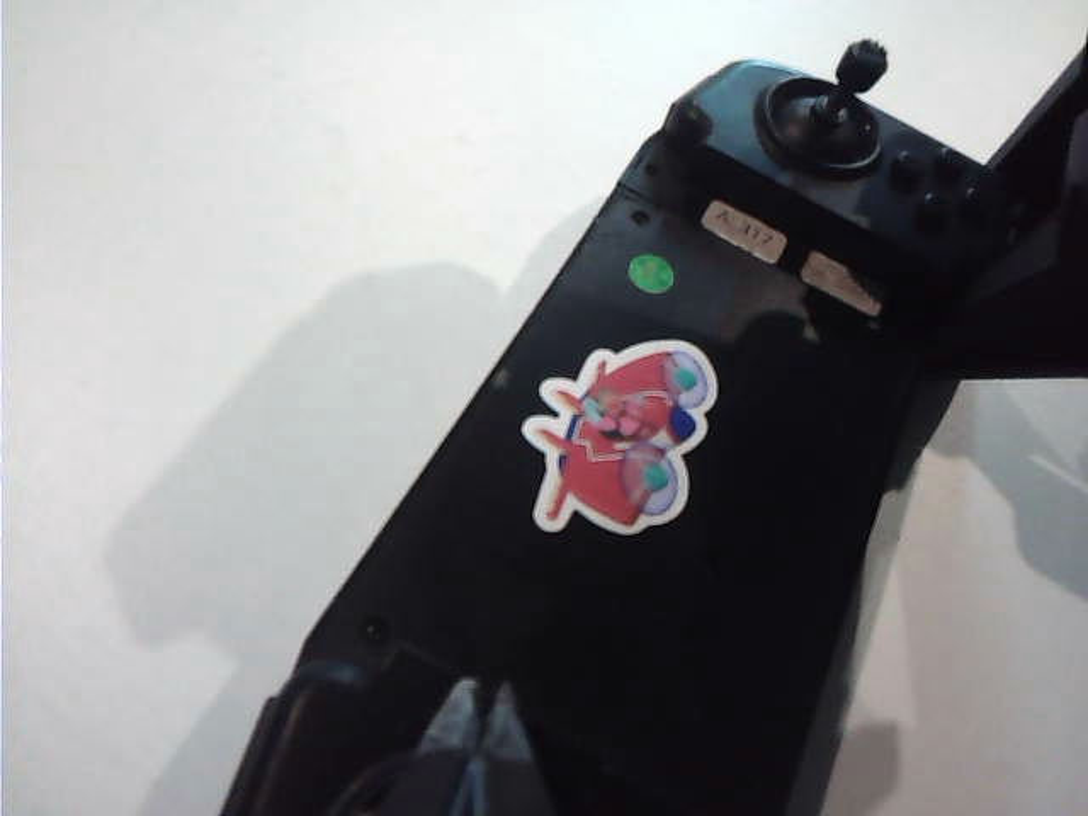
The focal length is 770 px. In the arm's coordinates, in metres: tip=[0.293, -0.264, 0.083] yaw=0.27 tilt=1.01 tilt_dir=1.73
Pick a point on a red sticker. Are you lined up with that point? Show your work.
Red sticker: pixel (621, 434)
Going straight down, the gripper lands at: (450, 754)
Error right in the picture ≈ 0.025 m
Error up in the picture ≈ 0.053 m
Picture right, in the arm's axes = (cos(yaw), sin(yaw)) = (cos(0.27), sin(0.27)) = (0.964, 0.267)
Picture up, in the arm's axes = (-sin(yaw), cos(yaw)) = (-0.267, 0.964)
Move = error right × picture right + error up × picture up = 0.025 × (0.964, 0.267) + 0.053 × (-0.267, 0.964) = (0.010, 0.058) m
New position = tip + move = (0.293, -0.264) + (0.010, 0.058) = (0.303, -0.206) m
Distance to move = √(0.010² + 0.058²) = 0.059 m
Lined up (within 0.02 m)? 0.059 ≥ 0.02, so no
